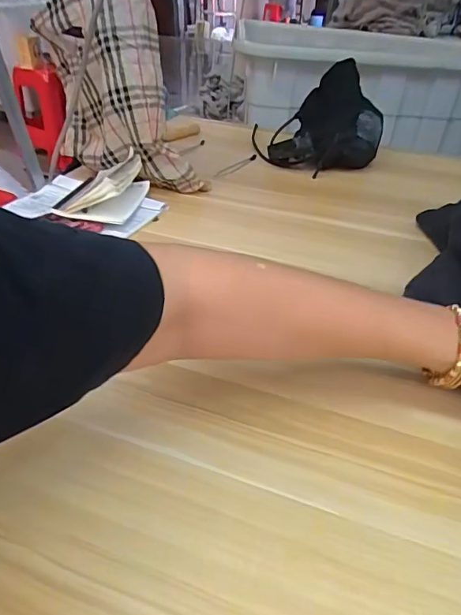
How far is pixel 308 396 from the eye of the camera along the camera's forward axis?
0.392 m

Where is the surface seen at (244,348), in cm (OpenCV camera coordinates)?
(1.1, 3.1, 33.4)

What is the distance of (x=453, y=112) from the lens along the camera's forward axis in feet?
3.819

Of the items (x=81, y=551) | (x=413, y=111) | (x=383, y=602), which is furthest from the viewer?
(x=413, y=111)

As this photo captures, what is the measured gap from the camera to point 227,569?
0.277 m

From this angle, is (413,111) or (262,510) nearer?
(262,510)

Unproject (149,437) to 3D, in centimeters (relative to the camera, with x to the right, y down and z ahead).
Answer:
(-6.4, 10.4, 35.8)

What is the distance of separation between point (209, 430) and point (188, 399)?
0.037 m

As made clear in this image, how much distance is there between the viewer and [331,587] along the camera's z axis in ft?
0.875

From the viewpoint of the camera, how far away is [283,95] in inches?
44.17

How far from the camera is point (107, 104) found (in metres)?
0.647

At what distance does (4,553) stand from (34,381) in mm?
140

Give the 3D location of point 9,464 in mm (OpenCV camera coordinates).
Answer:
(-165, 117, 337)

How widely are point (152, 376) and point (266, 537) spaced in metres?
0.175

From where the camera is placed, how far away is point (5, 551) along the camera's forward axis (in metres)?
0.286

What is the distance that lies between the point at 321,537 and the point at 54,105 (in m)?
2.569

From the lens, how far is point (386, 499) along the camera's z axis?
0.314 meters

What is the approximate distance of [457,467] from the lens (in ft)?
1.099

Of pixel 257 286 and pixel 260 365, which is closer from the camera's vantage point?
pixel 257 286

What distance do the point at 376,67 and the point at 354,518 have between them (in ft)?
3.586

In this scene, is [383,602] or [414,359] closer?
[383,602]

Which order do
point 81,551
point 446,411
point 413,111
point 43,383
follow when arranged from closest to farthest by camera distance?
point 43,383
point 81,551
point 446,411
point 413,111

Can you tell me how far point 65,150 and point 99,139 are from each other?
55 millimetres
